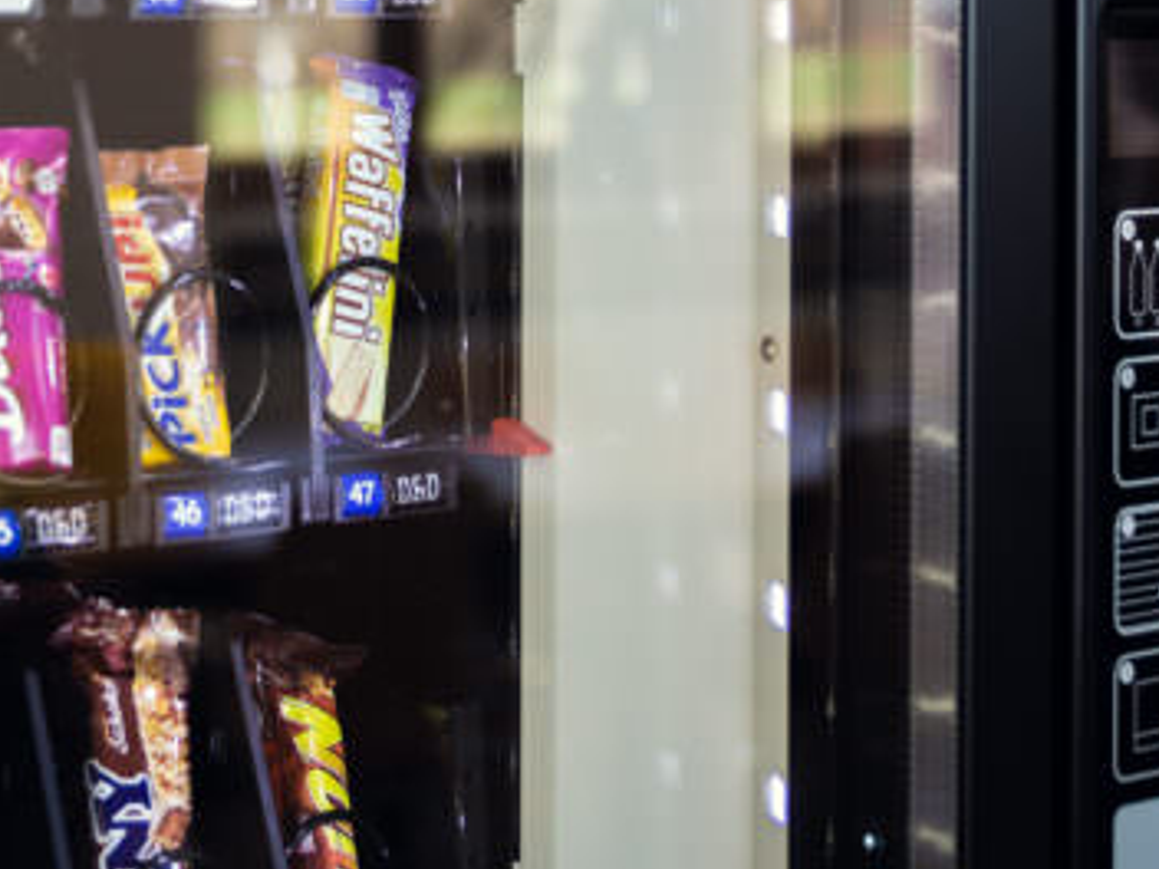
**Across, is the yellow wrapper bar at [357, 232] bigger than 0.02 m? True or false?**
true

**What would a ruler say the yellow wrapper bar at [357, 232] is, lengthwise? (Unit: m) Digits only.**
0.15

